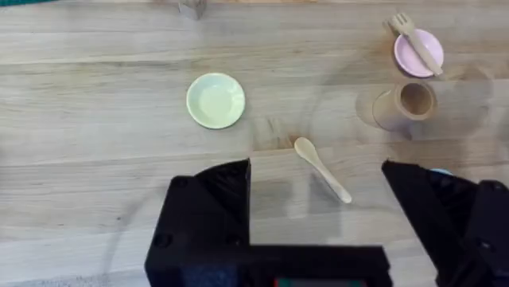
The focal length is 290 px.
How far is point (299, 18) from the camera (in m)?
0.448
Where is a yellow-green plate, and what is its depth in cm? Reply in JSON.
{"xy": [215, 100], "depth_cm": 40.4}
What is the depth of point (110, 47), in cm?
40.7
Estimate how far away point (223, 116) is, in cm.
40.0
